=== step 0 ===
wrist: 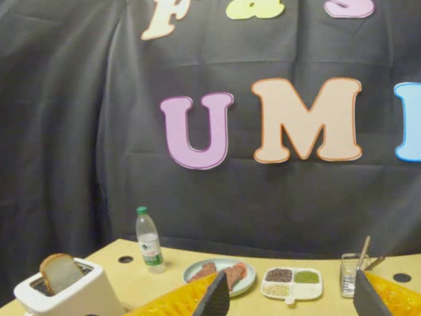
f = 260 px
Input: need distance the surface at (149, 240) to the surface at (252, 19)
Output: 92.9 cm
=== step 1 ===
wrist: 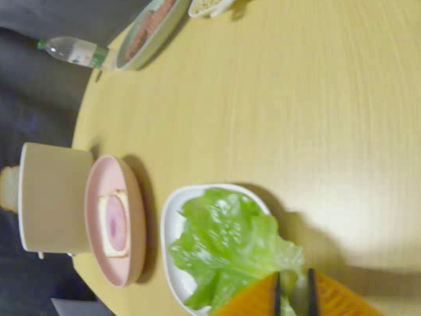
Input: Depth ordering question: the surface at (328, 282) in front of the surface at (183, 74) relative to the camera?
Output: yep
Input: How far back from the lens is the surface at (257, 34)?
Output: The camera is 23.3 cm from the surface at (257, 34).
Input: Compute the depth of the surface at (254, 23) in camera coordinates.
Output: Roughly 24.0 cm from the viewpoint.
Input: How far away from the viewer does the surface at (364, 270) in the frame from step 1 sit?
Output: Looks like 12.2 cm.
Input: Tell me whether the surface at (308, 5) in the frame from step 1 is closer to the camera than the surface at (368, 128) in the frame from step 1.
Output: nope
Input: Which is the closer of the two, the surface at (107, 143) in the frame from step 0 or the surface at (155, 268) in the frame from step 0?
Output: The nearer one is the surface at (155, 268) in the frame from step 0.
